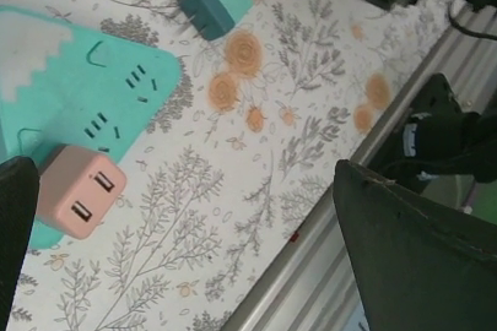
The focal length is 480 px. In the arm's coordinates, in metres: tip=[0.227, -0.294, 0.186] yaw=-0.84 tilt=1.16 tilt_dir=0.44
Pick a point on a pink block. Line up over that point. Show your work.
Pink block: at (81, 183)
Going straight down, the gripper lands at: (75, 180)
Error right in the image ≈ 0.003 m
Error up in the image ≈ -0.001 m
Image right, in the arm's axes = (cos(yaw), sin(yaw)) = (cos(-0.84), sin(-0.84)) = (0.667, -0.745)
Image up, in the arm's axes = (-sin(yaw), cos(yaw)) = (0.745, 0.667)
Move = error right × image right + error up × image up = 0.003 × (0.667, -0.745) + (-0.001) × (0.745, 0.667) = (0.001, -0.003) m
New position = tip + move = (0.227, -0.294) + (0.001, -0.003) = (0.228, -0.297) m
Distance to move = √(0.001² + (-0.003)²) = 0.003 m
Lined up before the move (within 0.02 m)? 0.003 < 0.02, so yes
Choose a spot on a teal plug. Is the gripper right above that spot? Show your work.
Teal plug: at (217, 3)
Going straight down, the gripper lands at: (75, 180)
Error right in the image ≈ 0.121 m
Error up in the image ≈ 0.137 m
Image right, in the arm's axes = (cos(yaw), sin(yaw)) = (cos(-0.84), sin(-0.84)) = (0.667, -0.745)
Image up, in the arm's axes = (-sin(yaw), cos(yaw)) = (0.745, 0.667)
Move = error right × image right + error up × image up = 0.121 × (0.667, -0.745) + 0.137 × (0.745, 0.667) = (0.183, 0.001) m
New position = tip + move = (0.227, -0.294) + (0.183, 0.001) = (0.410, -0.293) m
Distance to move = √(0.183² + 0.001²) = 0.183 m
Lined up (within 0.02 m)? 0.183 ≥ 0.02, so no
